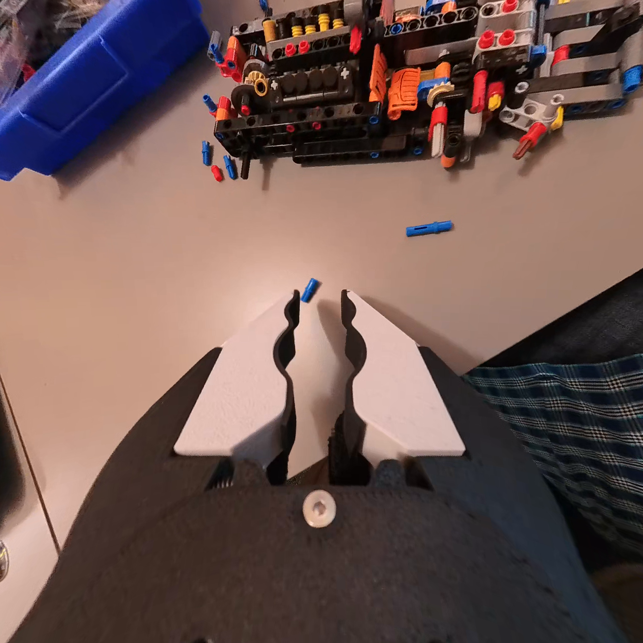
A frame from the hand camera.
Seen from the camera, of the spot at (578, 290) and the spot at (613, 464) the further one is the spot at (613, 464).
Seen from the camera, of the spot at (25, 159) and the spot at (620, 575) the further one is the spot at (25, 159).
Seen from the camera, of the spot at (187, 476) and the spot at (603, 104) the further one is the spot at (603, 104).
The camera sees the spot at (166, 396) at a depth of 3 inches.
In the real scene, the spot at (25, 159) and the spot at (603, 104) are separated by 15 inches, point to point.
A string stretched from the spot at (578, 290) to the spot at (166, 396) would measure 7 inches.
